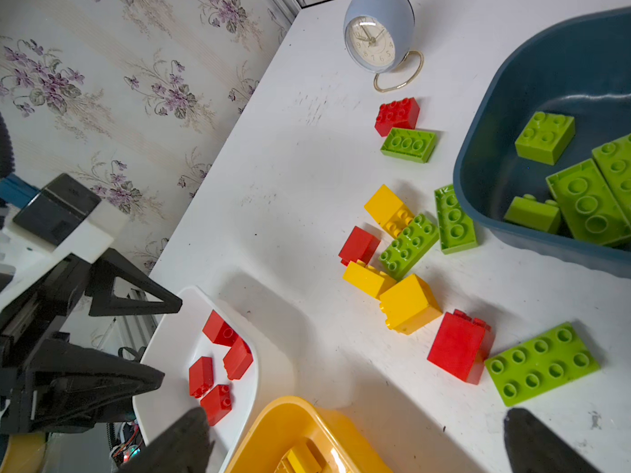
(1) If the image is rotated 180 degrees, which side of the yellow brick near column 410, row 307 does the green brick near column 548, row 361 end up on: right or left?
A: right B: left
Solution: B
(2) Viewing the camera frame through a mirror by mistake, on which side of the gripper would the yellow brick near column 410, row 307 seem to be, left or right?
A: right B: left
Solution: B
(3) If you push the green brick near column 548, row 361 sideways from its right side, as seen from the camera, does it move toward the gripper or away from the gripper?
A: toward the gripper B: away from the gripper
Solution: A
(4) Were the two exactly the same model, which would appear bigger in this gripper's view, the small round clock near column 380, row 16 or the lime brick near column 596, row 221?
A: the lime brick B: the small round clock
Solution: A
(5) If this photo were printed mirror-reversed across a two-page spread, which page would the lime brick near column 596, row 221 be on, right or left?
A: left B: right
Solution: A
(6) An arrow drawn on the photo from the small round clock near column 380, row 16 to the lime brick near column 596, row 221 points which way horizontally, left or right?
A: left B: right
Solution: B
